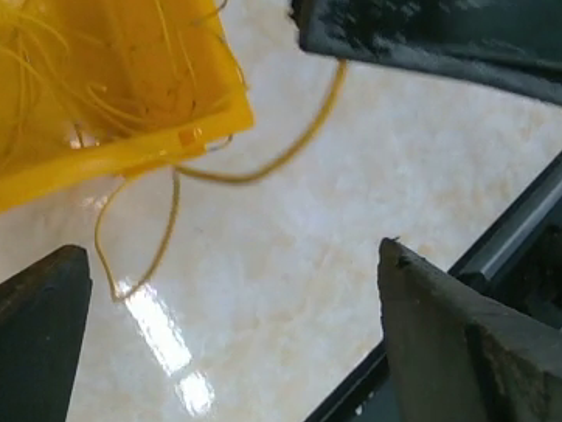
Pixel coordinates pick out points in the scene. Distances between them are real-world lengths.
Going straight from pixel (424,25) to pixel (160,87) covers twenty-one centimetres.
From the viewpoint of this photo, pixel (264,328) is thirty-four centimetres away.
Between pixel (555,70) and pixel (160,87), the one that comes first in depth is pixel (555,70).
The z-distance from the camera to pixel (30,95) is twenty-seven centimetres.
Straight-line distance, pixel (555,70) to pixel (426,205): thirty-five centimetres.
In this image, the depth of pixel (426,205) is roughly forty-four centimetres.
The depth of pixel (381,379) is thirty-nine centimetres.
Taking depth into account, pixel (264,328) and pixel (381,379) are nine centimetres apart.
